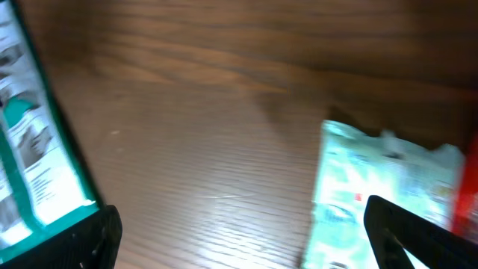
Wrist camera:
The distance separating the package at (x=382, y=167) from the fingertips is 10.9 cm.
Relative to the jaws, the side-to-side position of the teal packet at (x=48, y=194) is 18.7 cm left.
Seen from the camera, the teal packet at (x=48, y=194) lies at a depth of 23.8 cm.
